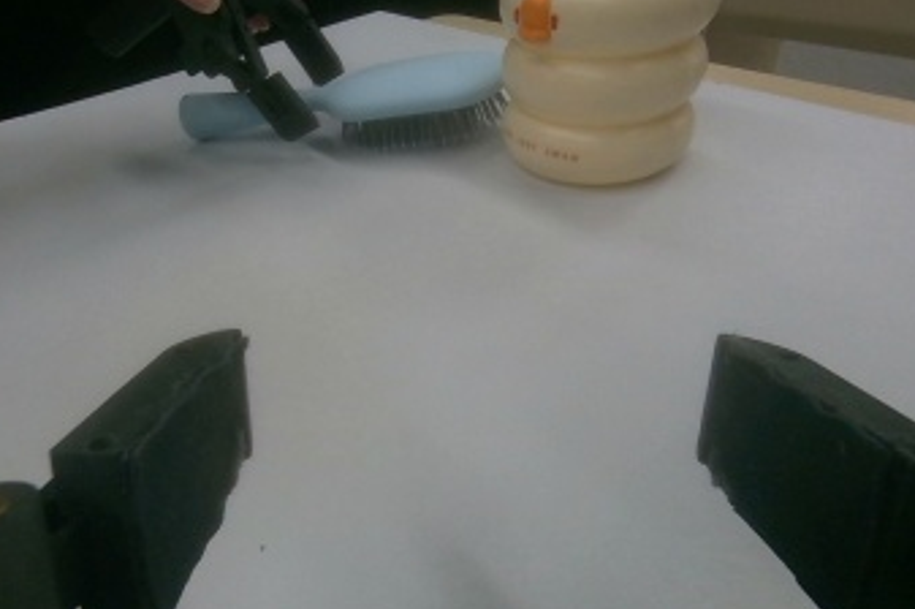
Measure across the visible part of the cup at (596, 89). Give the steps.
Physical size ≈ 9.3 cm
Opposite edges: (506, 89), (696, 89)
Size in pixels = 696 - 506 = 190 px
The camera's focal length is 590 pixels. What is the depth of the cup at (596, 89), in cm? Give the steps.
Depth = focal length × physical size / size in pixels = 590 × 9.3 / 190 = 28.9 cm
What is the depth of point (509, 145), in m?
0.33
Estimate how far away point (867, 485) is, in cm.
6.8
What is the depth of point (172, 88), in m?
0.49
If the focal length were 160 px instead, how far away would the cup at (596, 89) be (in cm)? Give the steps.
Depth = focal length × physical size / size in pixels = 160 × 9.3 / 190 = 7.8 cm
